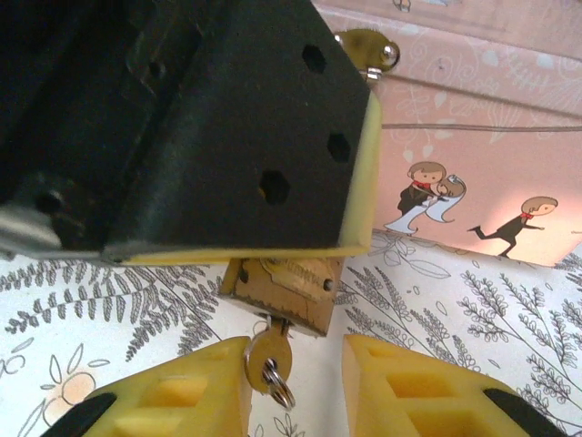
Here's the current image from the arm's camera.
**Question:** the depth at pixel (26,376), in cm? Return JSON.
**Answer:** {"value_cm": 12.1}

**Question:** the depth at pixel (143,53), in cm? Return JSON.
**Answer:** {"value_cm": 5.3}

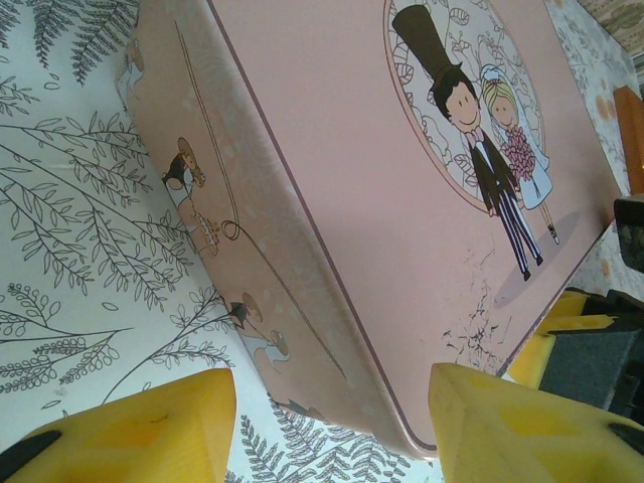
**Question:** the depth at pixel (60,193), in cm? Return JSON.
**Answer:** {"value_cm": 14.7}

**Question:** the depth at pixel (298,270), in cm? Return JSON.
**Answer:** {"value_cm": 11.6}

